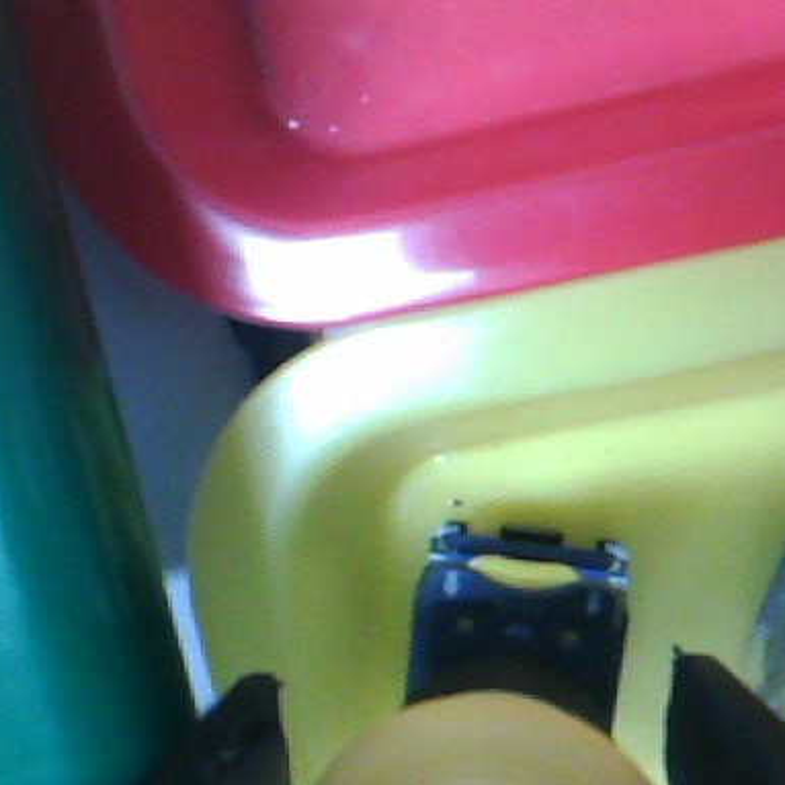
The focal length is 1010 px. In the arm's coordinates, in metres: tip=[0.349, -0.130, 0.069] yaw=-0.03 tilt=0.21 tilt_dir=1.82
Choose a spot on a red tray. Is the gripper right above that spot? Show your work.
Red tray: pixel (312, 162)
Where the gripper would land: (493, 745)
Error right in the picture: about -0.027 m
Error up in the picture: about 0.072 m
Picture right, in the arm's axes = (cos(yaw), sin(yaw)) = (cos(-0.03), sin(-0.03)) = (1.000, -0.030)
Picture up, in the arm's axes = (-sin(yaw), cos(yaw)) = (0.030, 1.000)
Move = error right * picture right + error up * picture up = -0.027 * (1.000, -0.030) + 0.072 * (0.030, 1.000) = (-0.025, 0.073) m
Goal = tip + move = (0.349, -0.130) + (-0.025, 0.073) = (0.324, -0.057) m
Distance to move = sqrt((-0.025)^2 + 0.073^2) = 0.077 m
Lined up (within 0.02 m)? 0.077 >= 0.02, so no
